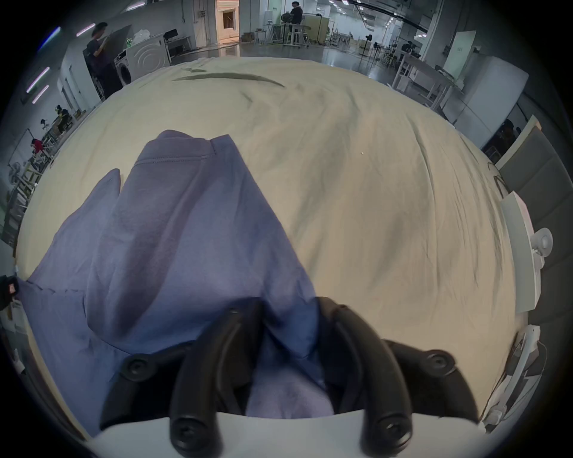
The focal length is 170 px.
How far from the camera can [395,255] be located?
0.389 ft

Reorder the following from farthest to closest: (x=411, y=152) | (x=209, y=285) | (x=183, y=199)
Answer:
(x=411, y=152) → (x=183, y=199) → (x=209, y=285)

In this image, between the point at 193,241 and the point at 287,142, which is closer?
the point at 193,241

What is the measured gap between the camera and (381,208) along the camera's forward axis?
5.33 inches

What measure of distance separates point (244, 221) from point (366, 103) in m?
0.301

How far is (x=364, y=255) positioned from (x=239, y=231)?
94 millimetres

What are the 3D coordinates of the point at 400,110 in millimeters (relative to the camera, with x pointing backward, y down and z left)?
(-249, -253, -245)

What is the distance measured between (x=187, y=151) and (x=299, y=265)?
15.8 cm

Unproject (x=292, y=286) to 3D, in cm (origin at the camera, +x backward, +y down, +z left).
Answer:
(-10.6, 3.7, -0.4)

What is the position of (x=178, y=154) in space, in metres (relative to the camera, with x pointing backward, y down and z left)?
(-0.144, -0.078, 0.113)

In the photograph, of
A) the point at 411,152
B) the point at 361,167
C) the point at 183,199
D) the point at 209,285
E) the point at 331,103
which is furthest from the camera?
the point at 331,103

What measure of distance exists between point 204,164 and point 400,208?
192 millimetres

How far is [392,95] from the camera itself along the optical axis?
0.294 metres

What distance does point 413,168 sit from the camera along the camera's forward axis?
166 mm

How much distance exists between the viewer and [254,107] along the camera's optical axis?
0.619 ft

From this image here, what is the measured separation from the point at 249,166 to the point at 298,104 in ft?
0.467

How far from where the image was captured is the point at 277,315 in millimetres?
98

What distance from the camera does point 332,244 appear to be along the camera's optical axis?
0.390ft

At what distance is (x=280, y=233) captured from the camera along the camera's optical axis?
0.395 feet

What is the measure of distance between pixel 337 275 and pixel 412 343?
0.090 meters

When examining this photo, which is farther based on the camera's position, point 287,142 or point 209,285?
point 287,142

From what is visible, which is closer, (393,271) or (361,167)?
(393,271)

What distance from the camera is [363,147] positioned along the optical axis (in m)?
0.168
